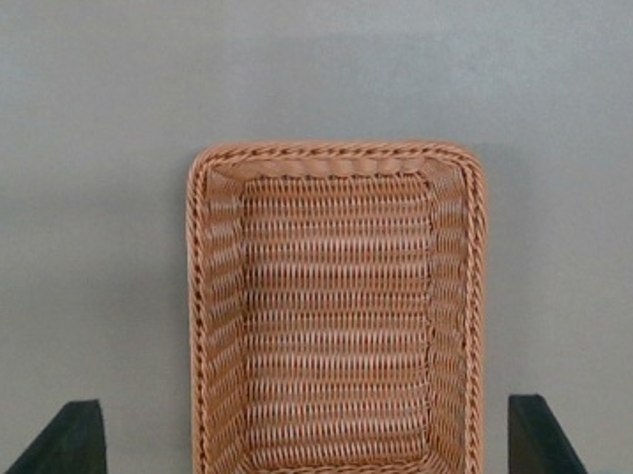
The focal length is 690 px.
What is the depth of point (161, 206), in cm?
61.8
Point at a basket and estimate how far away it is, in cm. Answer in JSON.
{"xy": [338, 253], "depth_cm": 62.0}
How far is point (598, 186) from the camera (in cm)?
61.7
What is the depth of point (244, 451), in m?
0.635
